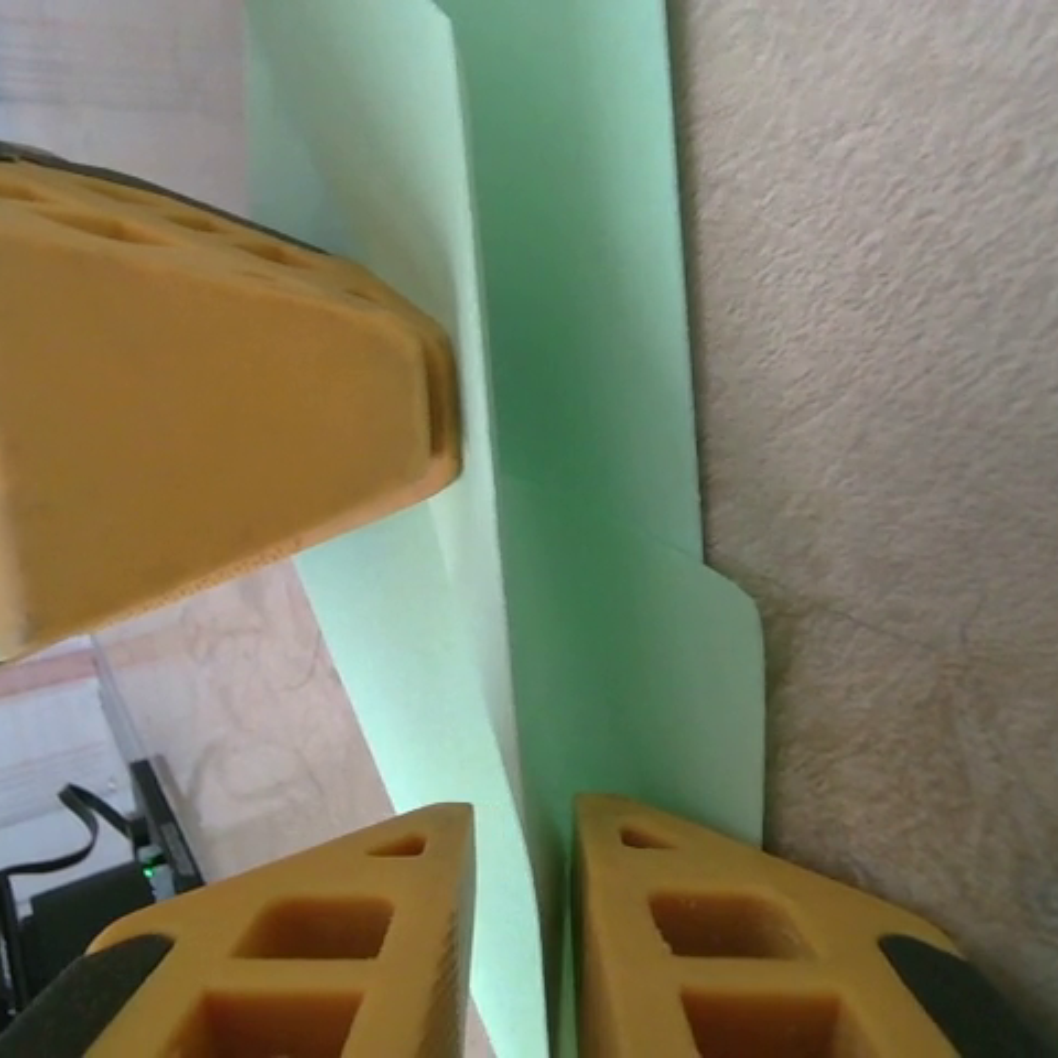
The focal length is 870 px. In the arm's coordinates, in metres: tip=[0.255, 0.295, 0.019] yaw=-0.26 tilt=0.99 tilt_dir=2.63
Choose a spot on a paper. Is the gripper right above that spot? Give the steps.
Paper: pixel (583, 441)
Going straight down, the gripper lands at: (528, 836)
Gap right in the image ≈ -0.001 m
Gap up in the image ≈ 0.042 m
Image right, in the arm's axes = (cos(yaw), sin(yaw)) = (cos(-0.26), sin(-0.26)) = (0.966, -0.257)
Image up, in the arm's axes = (-sin(yaw), cos(yaw)) = (0.257, 0.966)
Move = gap right × image right + gap up × image up = -0.001 × (0.966, -0.257) + 0.042 × (0.257, 0.966) = (0.010, 0.041) m
New position = tip + move = (0.255, 0.295) + (0.010, 0.041) = (0.265, 0.336) m
Distance to move = √(0.010² + 0.041²) = 0.042 m
Lined up (within 0.02 m)? 0.042 ≥ 0.02, so no
